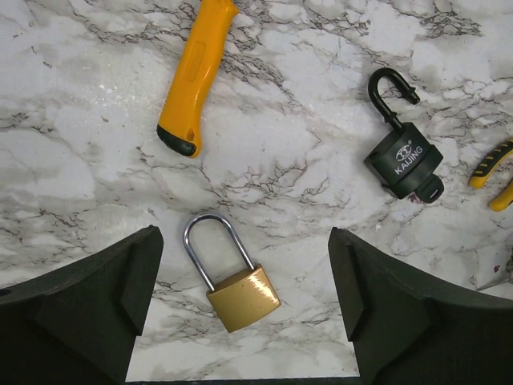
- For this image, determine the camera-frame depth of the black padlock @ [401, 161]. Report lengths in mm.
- Looks like 281 mm.
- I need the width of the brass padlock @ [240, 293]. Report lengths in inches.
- Looks like 1.8 in.
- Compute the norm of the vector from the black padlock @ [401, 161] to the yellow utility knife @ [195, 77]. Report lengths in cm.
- Roughly 19.0 cm.
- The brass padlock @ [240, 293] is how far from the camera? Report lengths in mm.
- 284 mm, roughly.
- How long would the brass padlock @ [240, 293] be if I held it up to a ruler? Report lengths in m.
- Roughly 0.113 m.
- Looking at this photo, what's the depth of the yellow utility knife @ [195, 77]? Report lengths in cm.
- 23.7 cm from the camera.
